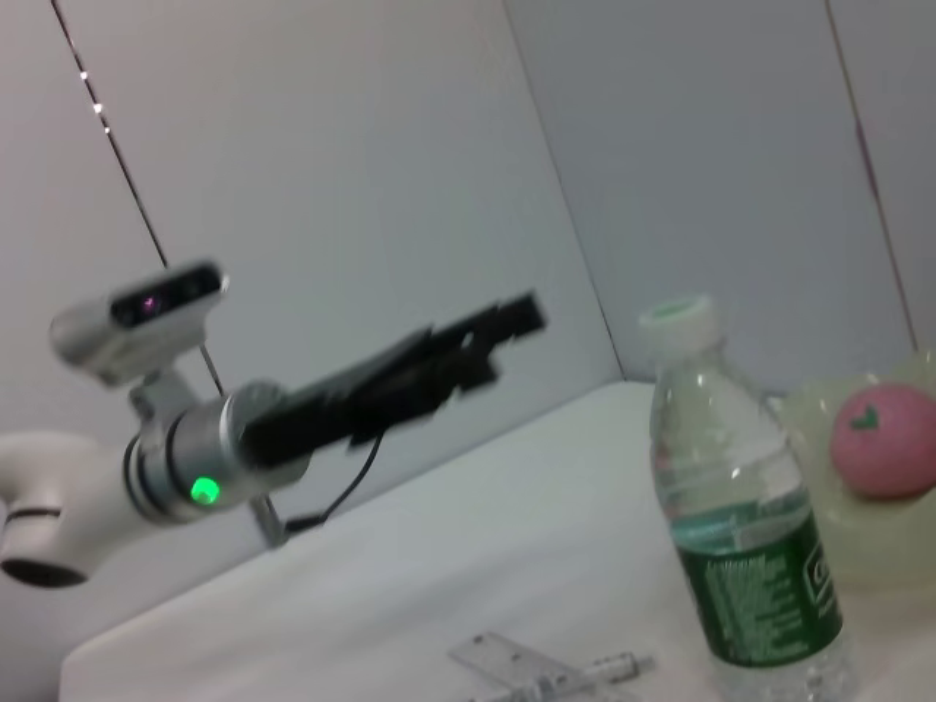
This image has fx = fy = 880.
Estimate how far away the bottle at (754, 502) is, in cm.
35.2
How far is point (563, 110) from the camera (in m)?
0.857
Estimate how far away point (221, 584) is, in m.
0.798
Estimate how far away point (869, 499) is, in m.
0.504
